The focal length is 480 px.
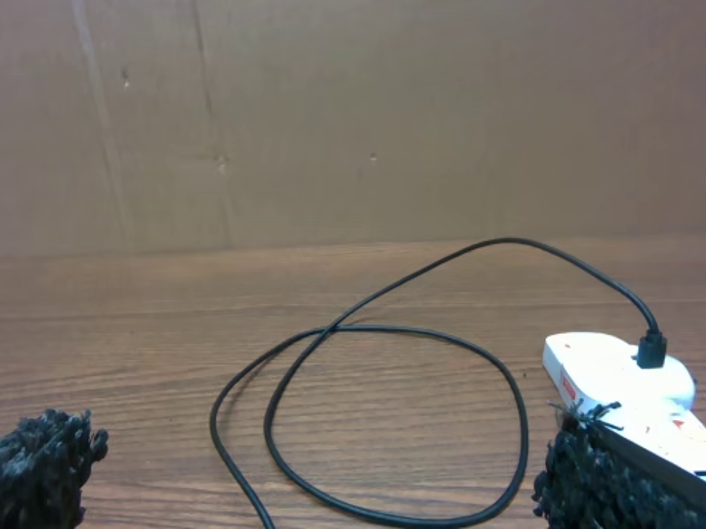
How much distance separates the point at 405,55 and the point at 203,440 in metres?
0.449

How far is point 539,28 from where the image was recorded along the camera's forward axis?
528 mm

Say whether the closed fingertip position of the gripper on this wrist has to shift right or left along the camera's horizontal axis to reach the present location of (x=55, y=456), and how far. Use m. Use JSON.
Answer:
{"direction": "left", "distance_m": 0.045}

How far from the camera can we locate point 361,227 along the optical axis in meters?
0.633

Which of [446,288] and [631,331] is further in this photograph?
[446,288]

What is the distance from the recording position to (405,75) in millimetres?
552

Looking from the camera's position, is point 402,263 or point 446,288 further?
point 402,263

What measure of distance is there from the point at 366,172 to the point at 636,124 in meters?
0.319

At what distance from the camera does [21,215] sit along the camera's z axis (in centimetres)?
62.8

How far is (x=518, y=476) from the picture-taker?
0.301m

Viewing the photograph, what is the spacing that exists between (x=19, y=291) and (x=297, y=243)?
0.349 metres

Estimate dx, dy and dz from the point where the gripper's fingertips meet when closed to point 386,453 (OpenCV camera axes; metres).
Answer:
(0.028, 0.093, 0.228)

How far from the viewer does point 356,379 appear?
0.392 meters

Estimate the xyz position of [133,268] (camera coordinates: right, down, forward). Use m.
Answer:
(-0.285, 0.005, 0.603)

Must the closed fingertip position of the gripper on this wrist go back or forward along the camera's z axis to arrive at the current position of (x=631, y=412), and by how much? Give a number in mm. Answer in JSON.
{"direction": "forward", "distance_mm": 197}

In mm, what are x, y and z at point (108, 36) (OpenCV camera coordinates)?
(-285, -266, 534)

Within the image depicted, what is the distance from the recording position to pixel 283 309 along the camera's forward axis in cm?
49.6

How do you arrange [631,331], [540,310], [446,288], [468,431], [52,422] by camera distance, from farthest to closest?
[446,288], [540,310], [631,331], [468,431], [52,422]

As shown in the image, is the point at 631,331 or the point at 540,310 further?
the point at 540,310

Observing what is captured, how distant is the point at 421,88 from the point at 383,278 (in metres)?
0.225

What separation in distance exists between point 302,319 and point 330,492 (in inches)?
8.01

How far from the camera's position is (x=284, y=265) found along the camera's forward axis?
23.25 inches

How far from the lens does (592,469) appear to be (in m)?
0.085

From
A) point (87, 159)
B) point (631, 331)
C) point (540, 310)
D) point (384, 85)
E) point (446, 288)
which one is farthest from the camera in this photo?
point (87, 159)

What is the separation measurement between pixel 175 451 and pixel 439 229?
425 mm

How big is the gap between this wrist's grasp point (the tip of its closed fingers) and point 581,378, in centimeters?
26.5

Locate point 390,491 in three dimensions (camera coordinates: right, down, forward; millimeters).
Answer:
(23, 140, 297)
